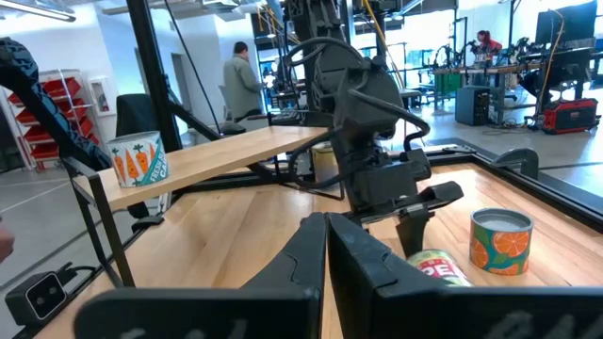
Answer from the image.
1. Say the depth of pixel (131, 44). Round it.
4.91 metres or so.
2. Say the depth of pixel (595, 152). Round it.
3.21 metres or so.
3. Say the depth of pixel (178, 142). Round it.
0.75 metres or so.
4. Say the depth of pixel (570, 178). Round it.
2.66 metres or so.
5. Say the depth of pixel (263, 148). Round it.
0.48 metres or so.
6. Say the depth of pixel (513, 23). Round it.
4.13 metres or so.
